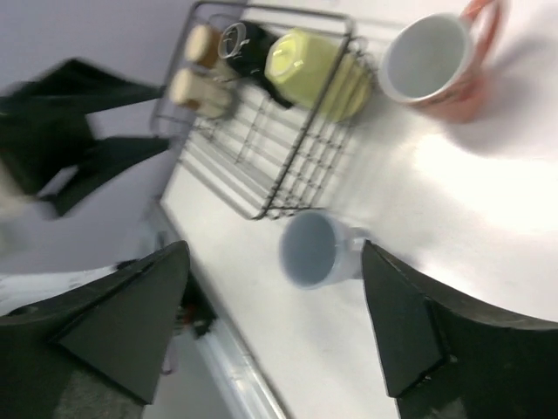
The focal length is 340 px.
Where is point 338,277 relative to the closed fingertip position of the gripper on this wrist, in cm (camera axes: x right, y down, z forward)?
(6.0, 5.4, 20.8)

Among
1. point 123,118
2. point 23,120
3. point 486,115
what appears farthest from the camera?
point 123,118

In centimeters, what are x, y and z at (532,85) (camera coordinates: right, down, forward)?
(23.8, -11.7, 32.7)

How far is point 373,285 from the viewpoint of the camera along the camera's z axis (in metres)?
0.127

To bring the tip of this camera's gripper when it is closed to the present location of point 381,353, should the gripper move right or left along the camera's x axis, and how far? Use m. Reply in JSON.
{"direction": "right", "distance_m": 0.038}

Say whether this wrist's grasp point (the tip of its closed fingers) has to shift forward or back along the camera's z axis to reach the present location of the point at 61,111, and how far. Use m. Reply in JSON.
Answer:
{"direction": "forward", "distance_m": 0.110}

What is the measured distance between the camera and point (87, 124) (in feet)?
1.066

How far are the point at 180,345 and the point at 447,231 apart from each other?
56.3 centimetres

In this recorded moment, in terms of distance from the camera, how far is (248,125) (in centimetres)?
63.2

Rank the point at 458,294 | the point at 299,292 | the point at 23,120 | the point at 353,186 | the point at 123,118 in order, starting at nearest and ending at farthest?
the point at 458,294 → the point at 23,120 → the point at 353,186 → the point at 299,292 → the point at 123,118

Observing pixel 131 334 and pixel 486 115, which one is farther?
pixel 486 115

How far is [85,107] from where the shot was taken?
268 millimetres

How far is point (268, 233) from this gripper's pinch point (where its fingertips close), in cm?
41.0

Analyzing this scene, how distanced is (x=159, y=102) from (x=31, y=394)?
77.0cm

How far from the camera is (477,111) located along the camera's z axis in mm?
348

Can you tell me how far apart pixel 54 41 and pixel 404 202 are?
2.108ft

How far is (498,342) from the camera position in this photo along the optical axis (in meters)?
0.052

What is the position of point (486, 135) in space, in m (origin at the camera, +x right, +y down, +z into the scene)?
(0.206, -0.074, 0.349)

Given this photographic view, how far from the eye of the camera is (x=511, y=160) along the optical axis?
13.00 inches

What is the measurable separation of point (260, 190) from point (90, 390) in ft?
1.683

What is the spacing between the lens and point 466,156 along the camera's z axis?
1.180 ft

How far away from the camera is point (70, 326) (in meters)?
0.069

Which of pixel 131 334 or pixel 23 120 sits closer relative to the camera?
pixel 131 334

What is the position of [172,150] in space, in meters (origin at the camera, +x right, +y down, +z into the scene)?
(-0.273, -0.137, 0.822)

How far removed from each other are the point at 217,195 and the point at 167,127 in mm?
236

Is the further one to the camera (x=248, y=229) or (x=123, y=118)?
(x=123, y=118)

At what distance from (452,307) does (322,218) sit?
0.304m
